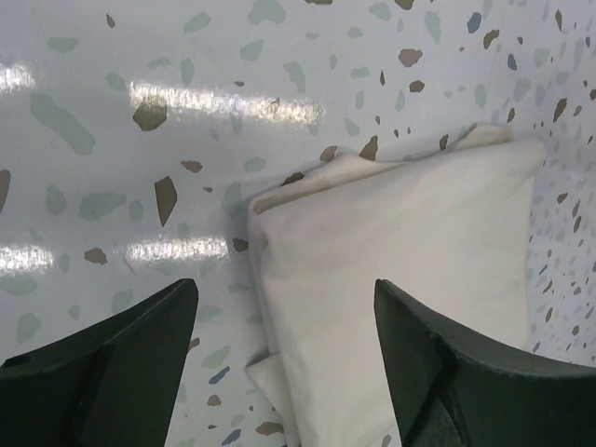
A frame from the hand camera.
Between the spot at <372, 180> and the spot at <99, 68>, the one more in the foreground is the spot at <99, 68>.
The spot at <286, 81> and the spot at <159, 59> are 3 inches apart.
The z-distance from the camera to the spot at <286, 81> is 8 inches.
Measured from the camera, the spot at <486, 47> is 11 inches away.
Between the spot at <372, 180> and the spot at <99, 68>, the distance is 6 inches.
